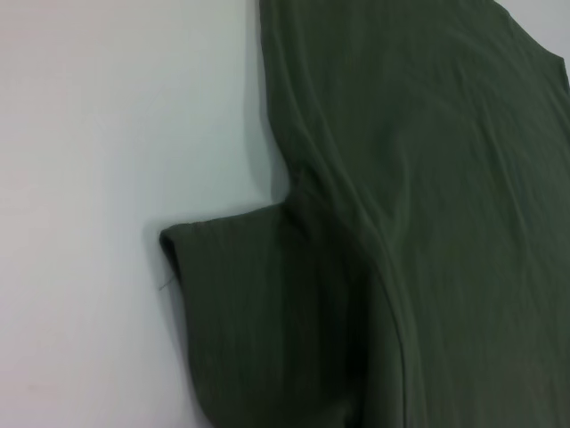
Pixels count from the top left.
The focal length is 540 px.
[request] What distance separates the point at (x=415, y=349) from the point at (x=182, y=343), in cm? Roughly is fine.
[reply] 13
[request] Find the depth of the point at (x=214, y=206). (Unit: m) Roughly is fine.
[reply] 0.24
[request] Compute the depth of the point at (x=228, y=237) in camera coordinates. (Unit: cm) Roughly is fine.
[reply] 23
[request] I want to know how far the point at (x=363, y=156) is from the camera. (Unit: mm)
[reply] 323
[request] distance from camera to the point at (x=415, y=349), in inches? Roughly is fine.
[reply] 11
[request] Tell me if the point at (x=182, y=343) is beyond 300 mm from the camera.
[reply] No
